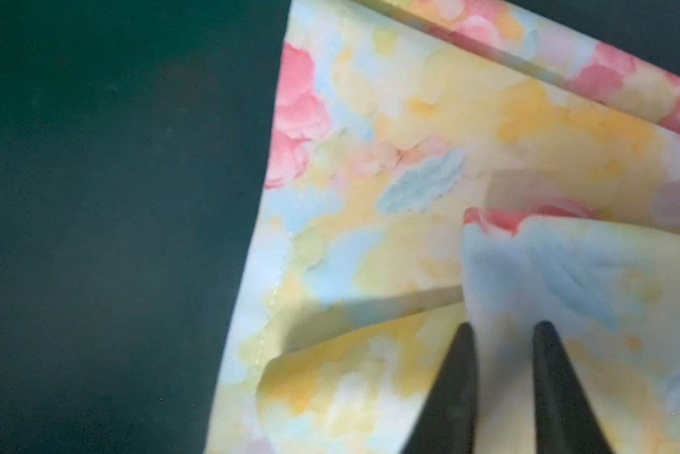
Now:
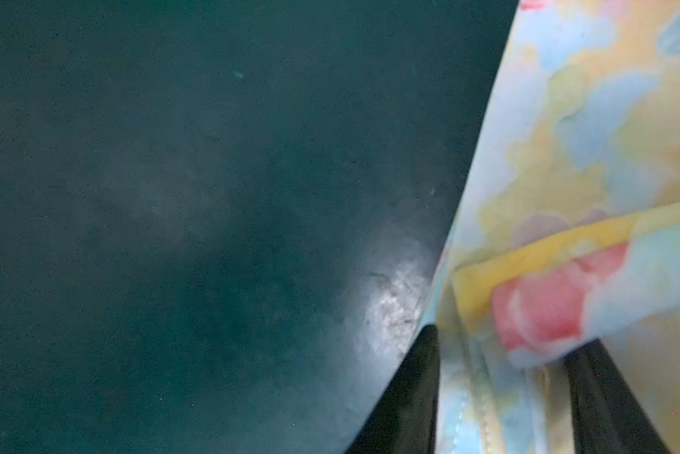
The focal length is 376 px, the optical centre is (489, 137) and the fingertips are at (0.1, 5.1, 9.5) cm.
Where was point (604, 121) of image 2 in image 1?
[344, 267]
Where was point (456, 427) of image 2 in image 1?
out of view
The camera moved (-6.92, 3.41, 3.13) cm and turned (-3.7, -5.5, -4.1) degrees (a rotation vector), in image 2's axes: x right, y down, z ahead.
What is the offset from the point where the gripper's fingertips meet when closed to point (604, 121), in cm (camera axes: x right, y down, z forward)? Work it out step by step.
In image 1: (344, 267)
Lens distortion: small
With the camera's turn undone = (344, 267) rotated by (3.7, 5.5, 4.1) degrees = (379, 228)
Disparity in x = 379 - 604 = -225 px
Pixels from centre = 379 - 489 = -110 px
Depth = (focal length · move right - pixels from centre · move ahead) / disparity = (376 · (-6.92) - (-110) · 3.13) / (-225) = (-2601.92 - (-344.3)) / (-225) = -2257.62 / (-225) = 10.0 cm
Right of the camera = (x - centre x) · depth / focal length = (604 - 489) · 10.0 / 376 = 3.1 cm
Down from the camera = (y - centre y) · depth / focal length = (121 - 137) · 10.0 / 376 = -0.4 cm
From the fingertips = (right, down, depth) - fingertips = (3.1, -0.4, 10.0) - (0.1, 5.1, 9.5) = (3.0, -5.5, 0.5) cm
Between the fingers? no
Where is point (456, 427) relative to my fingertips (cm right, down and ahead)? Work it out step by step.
In image 1: out of view, so can't triangulate
Depth ≈ 9.5 cm
Right of the camera ≈ -0.8 cm
Down from the camera ≈ 6.8 cm
From the fingertips = (right, down, depth) - fingertips = (-0.8, 6.8, 9.5) - (0.1, 5.1, 9.5) = (-0.9, 1.7, 0.0) cm
Between the fingers? maybe
